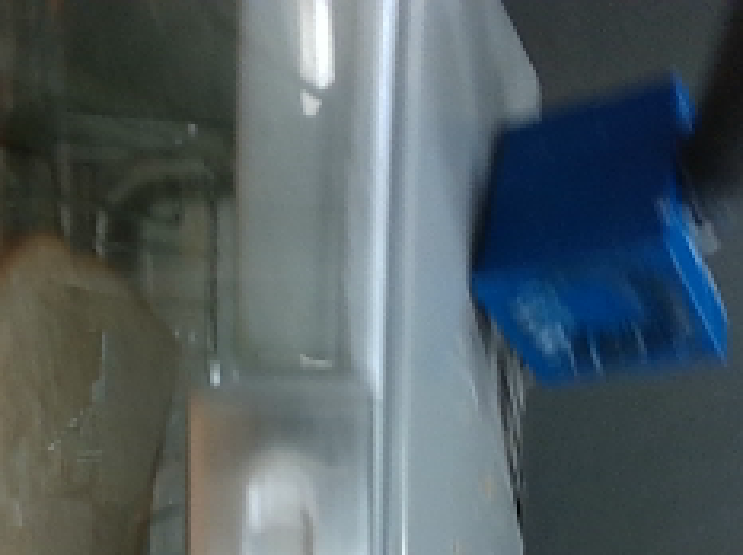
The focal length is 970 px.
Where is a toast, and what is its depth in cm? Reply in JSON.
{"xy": [27, 464], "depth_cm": 22.9}
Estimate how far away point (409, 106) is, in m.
0.16
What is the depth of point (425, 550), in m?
0.18
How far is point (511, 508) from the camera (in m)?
0.28
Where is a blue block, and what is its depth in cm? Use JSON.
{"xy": [588, 231], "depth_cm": 19.4}
